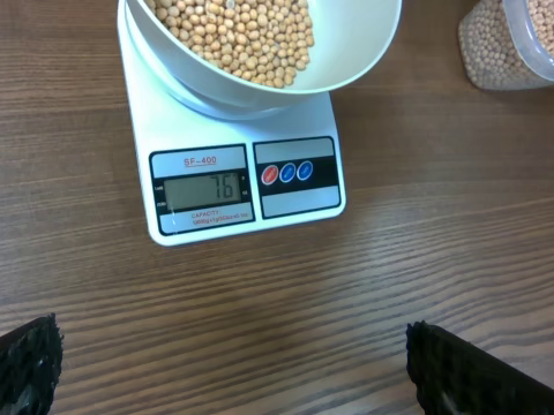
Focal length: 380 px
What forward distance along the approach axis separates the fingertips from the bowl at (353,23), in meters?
0.207
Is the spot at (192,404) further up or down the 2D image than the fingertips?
Down.
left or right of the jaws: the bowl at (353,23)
right
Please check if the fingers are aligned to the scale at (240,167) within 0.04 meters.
Yes.
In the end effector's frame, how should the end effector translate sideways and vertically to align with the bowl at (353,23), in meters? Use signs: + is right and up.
(0.074, 0.074)
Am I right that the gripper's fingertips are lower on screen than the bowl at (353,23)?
Yes.
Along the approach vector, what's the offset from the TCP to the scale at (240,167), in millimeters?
178
